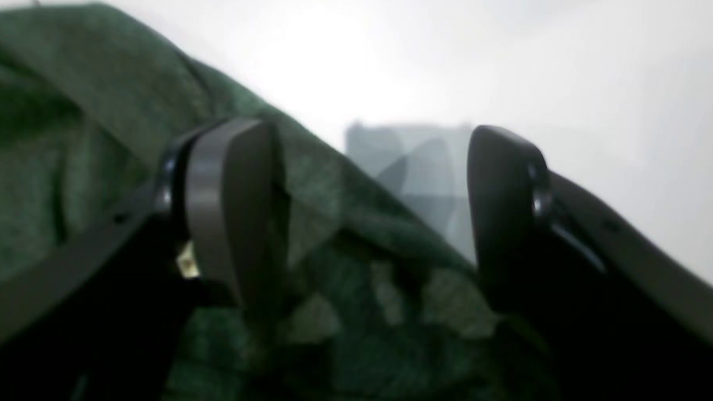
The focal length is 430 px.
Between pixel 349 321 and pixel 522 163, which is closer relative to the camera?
pixel 522 163

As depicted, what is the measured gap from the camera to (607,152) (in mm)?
122

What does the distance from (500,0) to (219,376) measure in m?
0.128

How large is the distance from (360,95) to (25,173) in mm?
91

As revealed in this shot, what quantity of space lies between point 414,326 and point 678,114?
0.096m

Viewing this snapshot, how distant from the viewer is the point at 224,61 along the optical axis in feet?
0.396

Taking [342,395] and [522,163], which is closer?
[522,163]

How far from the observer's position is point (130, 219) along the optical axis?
77 mm

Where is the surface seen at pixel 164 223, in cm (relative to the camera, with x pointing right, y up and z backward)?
(-3.5, -0.4, -7.9)

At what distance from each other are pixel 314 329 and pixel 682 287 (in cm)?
8.4

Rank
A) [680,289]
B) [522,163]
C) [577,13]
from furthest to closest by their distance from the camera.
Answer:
[577,13] > [522,163] > [680,289]

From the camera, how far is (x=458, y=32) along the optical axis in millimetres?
118

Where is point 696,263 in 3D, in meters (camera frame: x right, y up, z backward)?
(0.102, -0.019, -0.127)

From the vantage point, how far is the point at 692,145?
121 millimetres

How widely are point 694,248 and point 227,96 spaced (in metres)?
0.142

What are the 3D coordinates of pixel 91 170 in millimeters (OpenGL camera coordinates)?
(-68, 8, -111)

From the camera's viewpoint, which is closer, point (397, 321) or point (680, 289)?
point (680, 289)

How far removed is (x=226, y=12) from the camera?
0.388 ft

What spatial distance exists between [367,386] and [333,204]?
0.169 feet

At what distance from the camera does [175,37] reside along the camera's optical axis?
0.390 feet

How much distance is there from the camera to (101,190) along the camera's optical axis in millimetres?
112

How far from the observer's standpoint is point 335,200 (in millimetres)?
108

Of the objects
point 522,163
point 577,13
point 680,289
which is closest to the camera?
point 680,289
